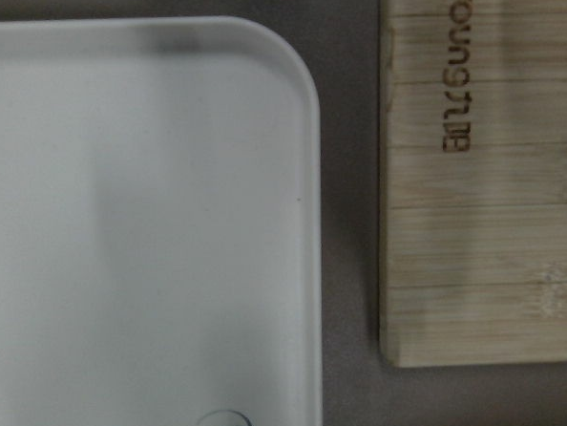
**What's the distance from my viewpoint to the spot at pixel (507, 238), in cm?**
roughly 16.6 centimeters

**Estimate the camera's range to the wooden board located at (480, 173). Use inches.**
roughly 6.3 inches

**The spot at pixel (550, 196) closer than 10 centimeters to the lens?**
nope

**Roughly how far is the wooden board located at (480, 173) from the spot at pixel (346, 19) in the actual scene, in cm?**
roughly 7.6 centimeters

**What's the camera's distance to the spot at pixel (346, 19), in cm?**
roughly 16.6 centimeters

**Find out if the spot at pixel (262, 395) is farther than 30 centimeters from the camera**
nope

